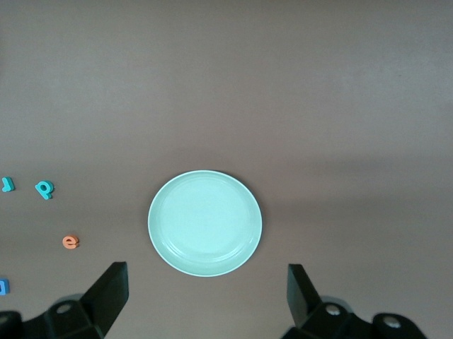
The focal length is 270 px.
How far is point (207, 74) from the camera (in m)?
0.447
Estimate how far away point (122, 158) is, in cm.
47.9
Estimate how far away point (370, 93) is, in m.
0.447
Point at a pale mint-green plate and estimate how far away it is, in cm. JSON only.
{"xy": [205, 224], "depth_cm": 49.6}
